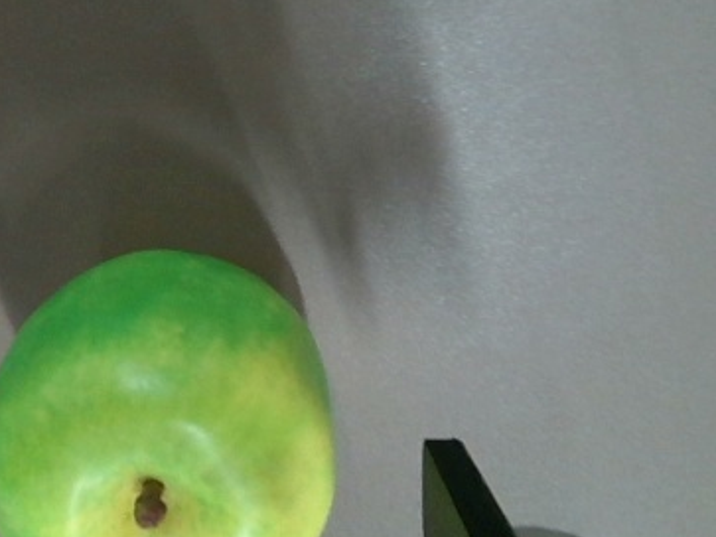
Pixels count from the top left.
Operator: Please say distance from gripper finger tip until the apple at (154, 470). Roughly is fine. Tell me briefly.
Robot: 2 centimeters, roughly.
